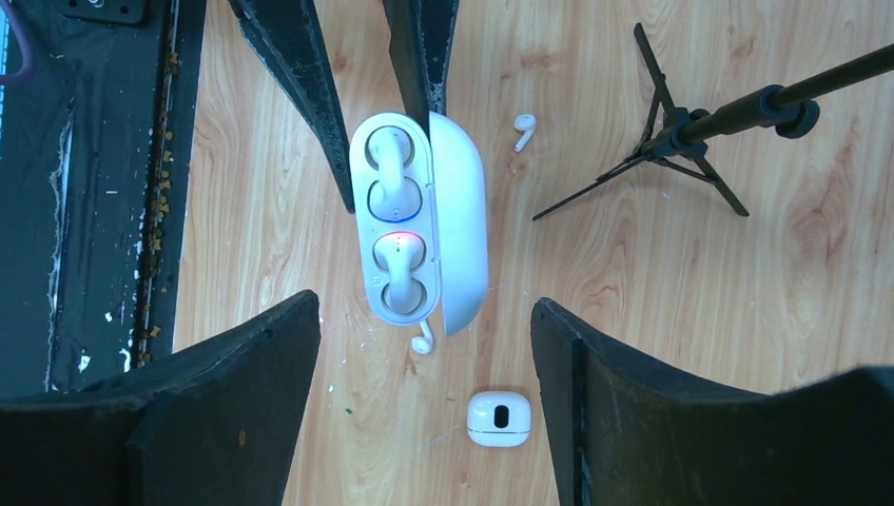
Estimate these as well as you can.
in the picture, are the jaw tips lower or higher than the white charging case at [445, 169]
lower
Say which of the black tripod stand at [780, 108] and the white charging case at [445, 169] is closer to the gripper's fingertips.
the white charging case
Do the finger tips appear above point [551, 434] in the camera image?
yes
